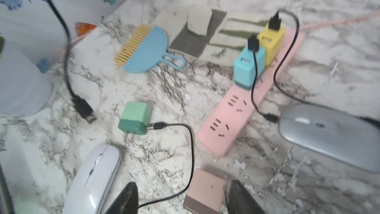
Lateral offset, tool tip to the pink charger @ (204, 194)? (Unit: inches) I'd say 1.2 in to the right.
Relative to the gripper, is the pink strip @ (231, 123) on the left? Nope
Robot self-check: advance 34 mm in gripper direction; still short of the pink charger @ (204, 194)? Yep
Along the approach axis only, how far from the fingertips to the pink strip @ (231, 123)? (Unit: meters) Approximately 0.127 m.
